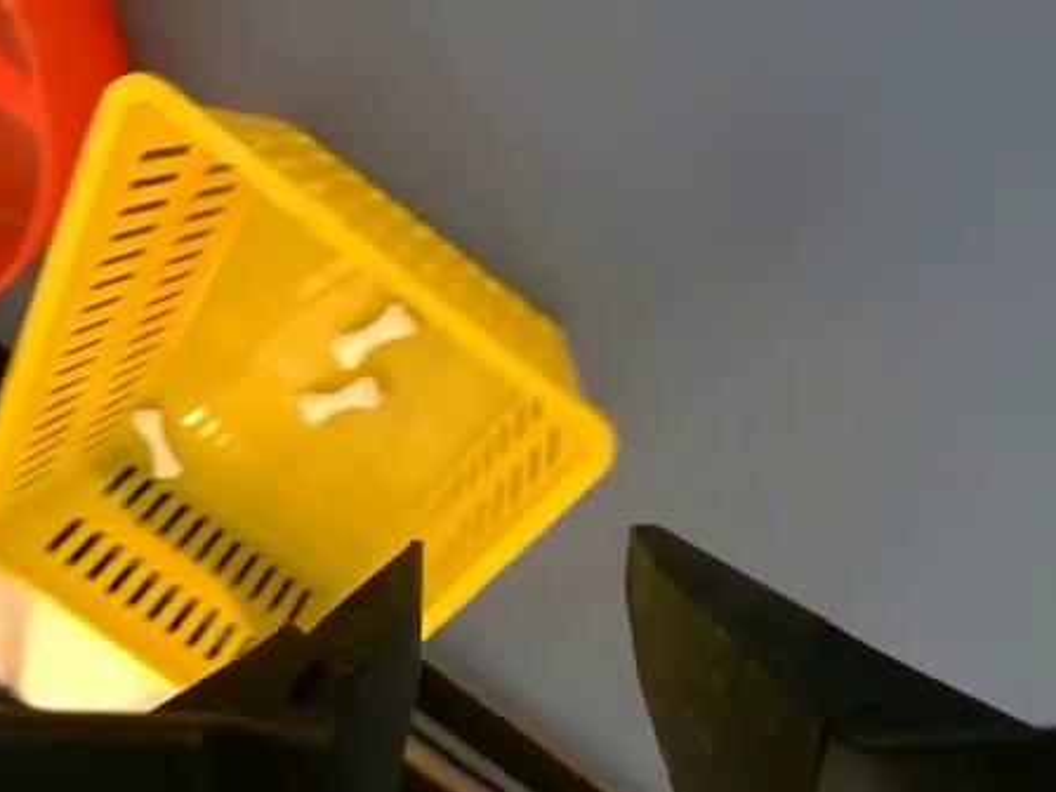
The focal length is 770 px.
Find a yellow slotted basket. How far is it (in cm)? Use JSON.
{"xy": [267, 401], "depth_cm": 22.4}
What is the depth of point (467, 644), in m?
0.26
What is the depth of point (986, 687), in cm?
21.3
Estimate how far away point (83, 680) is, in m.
0.34
